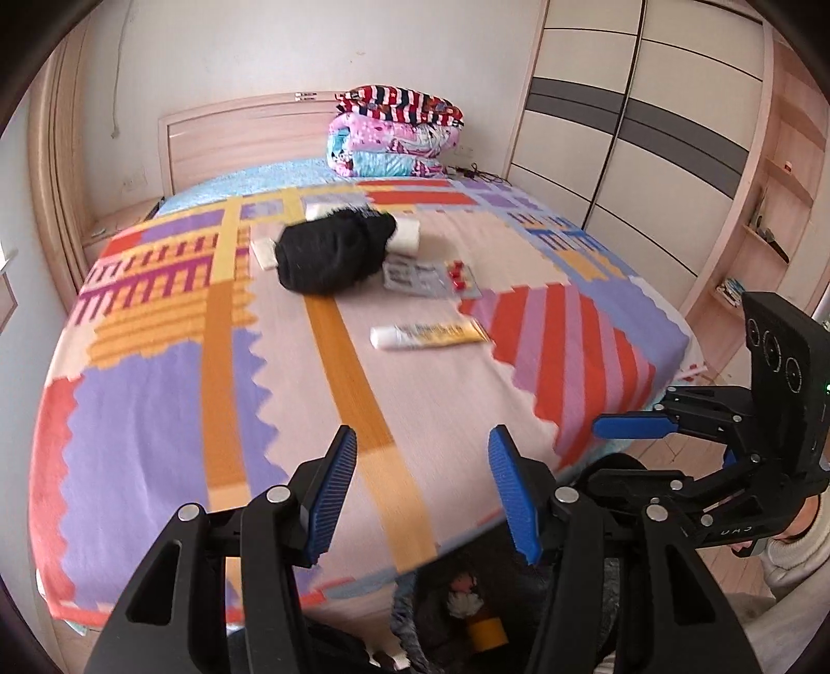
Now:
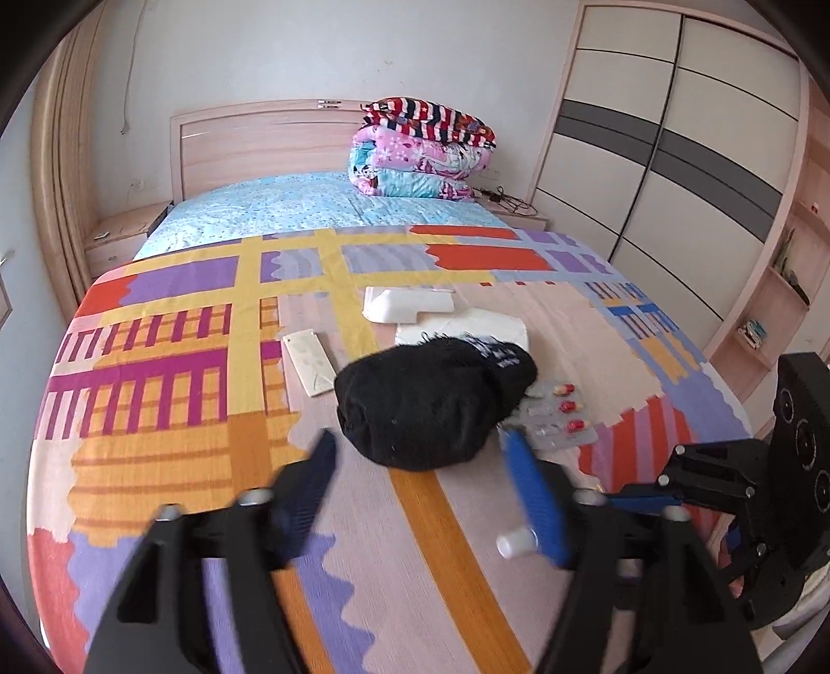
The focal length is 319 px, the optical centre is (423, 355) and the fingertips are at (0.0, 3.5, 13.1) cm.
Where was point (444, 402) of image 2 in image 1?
[327, 234]
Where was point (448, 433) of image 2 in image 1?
[329, 251]
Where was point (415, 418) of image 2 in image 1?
[310, 246]
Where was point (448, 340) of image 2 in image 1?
[341, 210]
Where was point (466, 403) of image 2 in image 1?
[340, 234]
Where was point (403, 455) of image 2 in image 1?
[306, 274]
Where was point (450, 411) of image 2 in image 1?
[330, 239]
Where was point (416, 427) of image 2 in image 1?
[311, 252]
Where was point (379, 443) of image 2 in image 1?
[293, 269]
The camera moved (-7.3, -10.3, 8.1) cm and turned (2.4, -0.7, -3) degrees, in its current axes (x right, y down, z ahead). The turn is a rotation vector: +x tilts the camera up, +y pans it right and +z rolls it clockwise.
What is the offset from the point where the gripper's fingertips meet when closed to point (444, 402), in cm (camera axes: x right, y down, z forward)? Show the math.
Same point in image 1: (327, 234)
Lens distortion: too large to triangulate
Estimated depth ~ 13.9 cm
Right of the camera = (x - centre x) * depth / focal length = (444 - 423) * 13.9 / 319 = 0.9 cm
Down from the camera = (y - centre y) * depth / focal length = (402 - 355) * 13.9 / 319 = 2.0 cm
Offset = (right, down, depth) - fingertips = (0.9, 2.0, 13.9) - (0.0, 3.5, 13.1) = (0.9, -1.5, 0.8) cm
Between the fingers? maybe
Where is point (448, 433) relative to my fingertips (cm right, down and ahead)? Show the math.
Same point in image 1: (329, 251)
Lens distortion: small
With the camera's turn undone = (329, 251) rotated by (-2.4, 0.7, 3) degrees = (340, 261)
Shift in y = 261 - 433 = -172 px
Pixels from centre = 261 - 355 = -94 px
Depth = (focal length * move down - pixels from centre * move ahead) / shift = (319 * (-10.3) - (-94) * 8.1) / (-172) = (-3285.7 - (-761.4)) / (-172) = -2524.3 / (-172) = 14.7 cm
Right of the camera = (x - centre x) * depth / focal length = (448 - 423) * 14.7 / 319 = 1.2 cm
Down from the camera = (y - centre y) * depth / focal length = (433 - 355) * 14.7 / 319 = 3.6 cm
Offset = (right, down, depth) - fingertips = (1.2, 3.6, 14.7) - (0.0, 3.5, 13.1) = (1.2, 0.1, 1.6) cm
Between the fingers? no
